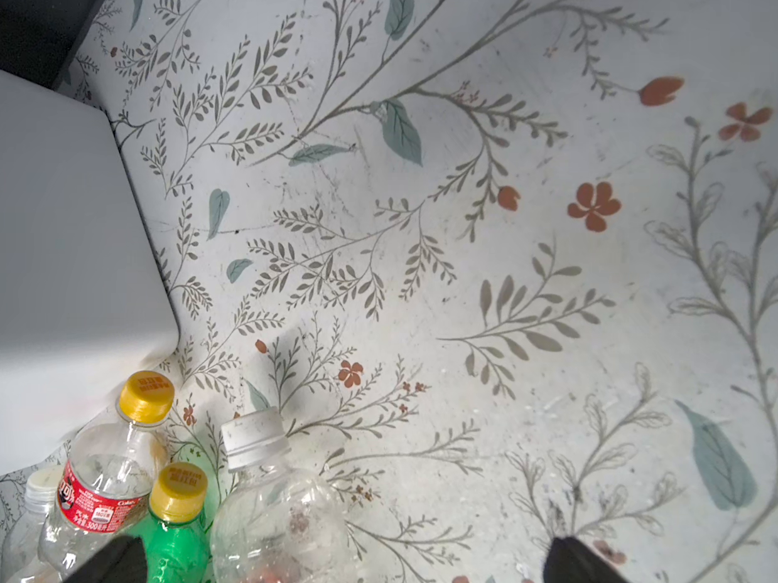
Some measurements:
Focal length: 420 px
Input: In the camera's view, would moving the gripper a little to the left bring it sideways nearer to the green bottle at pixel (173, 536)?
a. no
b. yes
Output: b. yes
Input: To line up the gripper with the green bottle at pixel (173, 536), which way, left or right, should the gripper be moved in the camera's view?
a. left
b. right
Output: a. left
